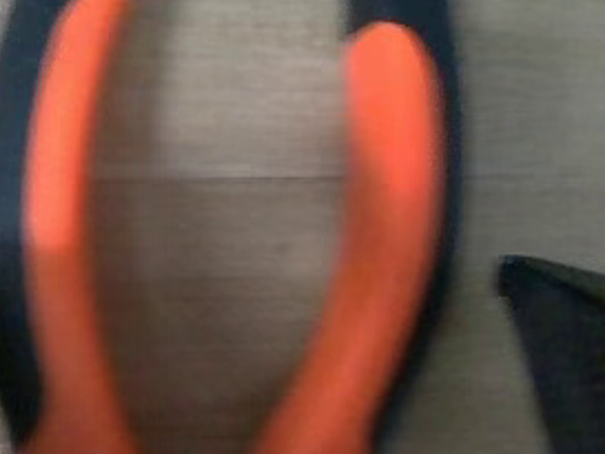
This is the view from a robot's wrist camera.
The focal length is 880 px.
- 20 cm — is the surface at (342, 246) closer than that to the camera? Reply YES or NO.
- YES
- What distance is there between the surface at (548, 315) and the surface at (342, 246), in cm? Roughly is fine.
- 3 cm
- Estimate the camera's range to the surface at (548, 315). (in cm) Roughly is fine.
- 10 cm
- Is the surface at (397, 193) nearer than 4.7 cm to the camera or not? Reply YES or NO.
- NO
- Is it the surface at (255, 424) or the surface at (568, 89) that's farther from the camera?
- the surface at (568, 89)
- So is the surface at (47, 189) further from the camera than 6.1 cm, would you say? Reply YES or NO.
- YES
- depth from camera for the surface at (18, 49)
(in cm) Roughly is fine.
- 10 cm
- Judging from the image, how far is the surface at (397, 193) from the surface at (18, 49), in cm? Roughly is fine.
- 5 cm
